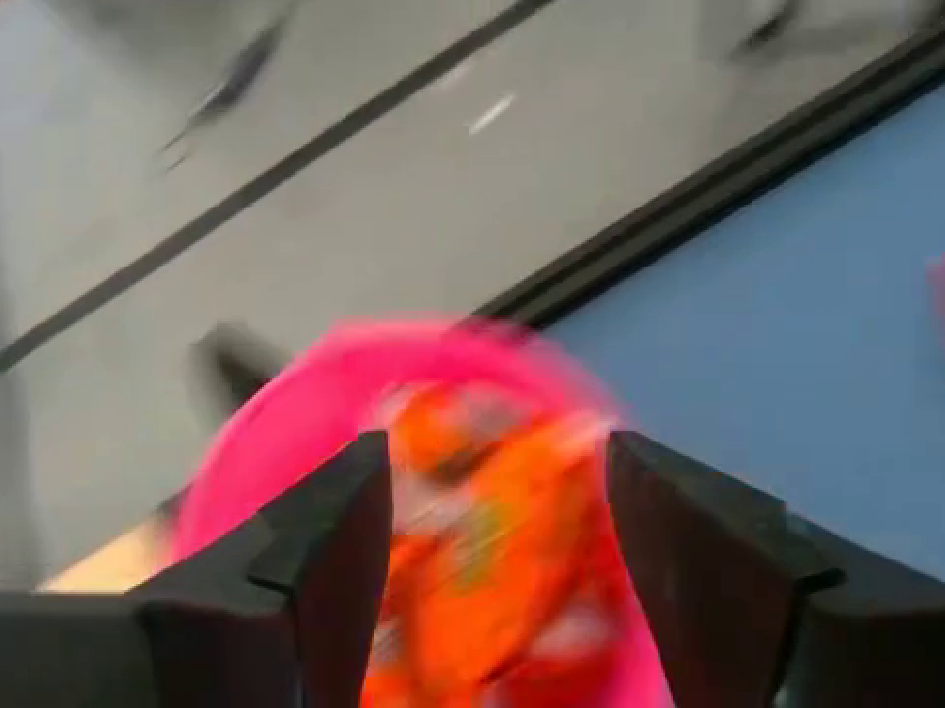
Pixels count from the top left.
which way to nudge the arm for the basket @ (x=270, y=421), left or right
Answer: left
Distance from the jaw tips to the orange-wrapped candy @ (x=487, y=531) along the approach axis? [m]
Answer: 0.051 m
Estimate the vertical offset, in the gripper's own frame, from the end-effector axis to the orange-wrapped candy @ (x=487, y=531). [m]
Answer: down 0.048 m
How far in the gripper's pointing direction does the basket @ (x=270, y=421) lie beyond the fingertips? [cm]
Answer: 9.2 cm
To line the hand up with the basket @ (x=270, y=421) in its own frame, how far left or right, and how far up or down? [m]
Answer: left 0.066 m, then down 0.035 m
